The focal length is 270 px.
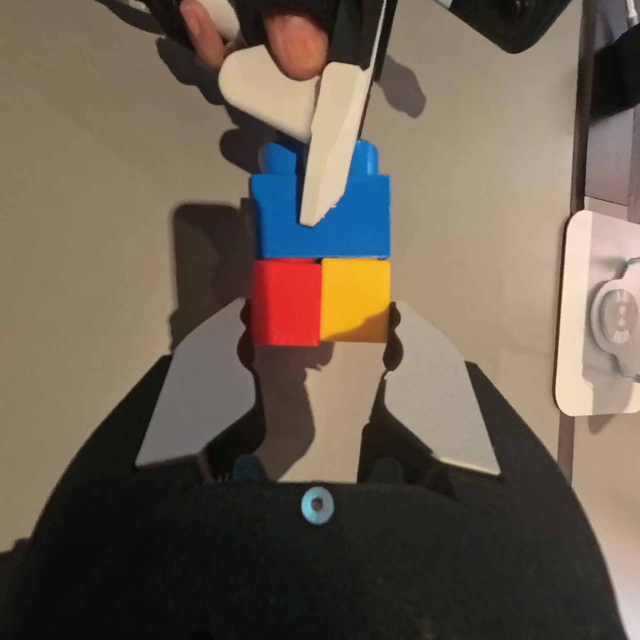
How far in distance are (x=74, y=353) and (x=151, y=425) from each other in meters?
0.152

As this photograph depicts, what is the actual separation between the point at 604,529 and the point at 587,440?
118 millimetres

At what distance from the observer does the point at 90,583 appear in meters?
0.040

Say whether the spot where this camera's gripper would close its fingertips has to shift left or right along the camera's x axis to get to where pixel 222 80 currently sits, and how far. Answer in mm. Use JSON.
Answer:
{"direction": "left", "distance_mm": 39}

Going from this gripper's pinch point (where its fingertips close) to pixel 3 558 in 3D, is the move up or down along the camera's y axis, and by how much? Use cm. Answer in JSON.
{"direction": "down", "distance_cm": 15.2}

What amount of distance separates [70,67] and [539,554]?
0.978 feet

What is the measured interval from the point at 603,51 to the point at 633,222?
195mm

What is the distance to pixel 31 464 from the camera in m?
0.164

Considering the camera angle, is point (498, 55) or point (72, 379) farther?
point (498, 55)

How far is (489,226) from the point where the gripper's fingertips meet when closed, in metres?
0.220

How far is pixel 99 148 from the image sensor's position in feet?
0.558

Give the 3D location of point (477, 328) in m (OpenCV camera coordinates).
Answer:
(0.153, 0.008, 0.261)

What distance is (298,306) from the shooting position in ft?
0.397

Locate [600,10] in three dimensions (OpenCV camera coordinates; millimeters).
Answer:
(313, -345, 299)

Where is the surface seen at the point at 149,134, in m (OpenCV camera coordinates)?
(-0.113, -0.123, 0.178)

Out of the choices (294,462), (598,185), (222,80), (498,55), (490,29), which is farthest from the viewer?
(598,185)

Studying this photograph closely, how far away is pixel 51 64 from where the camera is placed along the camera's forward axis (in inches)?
6.38

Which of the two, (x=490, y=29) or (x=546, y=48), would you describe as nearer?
(x=490, y=29)

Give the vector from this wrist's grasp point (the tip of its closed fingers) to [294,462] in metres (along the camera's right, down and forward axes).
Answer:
(-0.020, 0.122, 0.068)

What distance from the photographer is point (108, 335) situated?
17.4 centimetres

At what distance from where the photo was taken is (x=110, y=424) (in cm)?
6.7

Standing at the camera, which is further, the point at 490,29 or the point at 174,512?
the point at 490,29

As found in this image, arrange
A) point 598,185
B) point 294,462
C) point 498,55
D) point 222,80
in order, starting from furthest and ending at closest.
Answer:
point 598,185 > point 498,55 > point 294,462 > point 222,80

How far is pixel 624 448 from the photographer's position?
13.02 inches

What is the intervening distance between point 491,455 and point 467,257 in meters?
0.237

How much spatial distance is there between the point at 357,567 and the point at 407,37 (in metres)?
0.347

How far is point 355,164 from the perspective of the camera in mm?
122
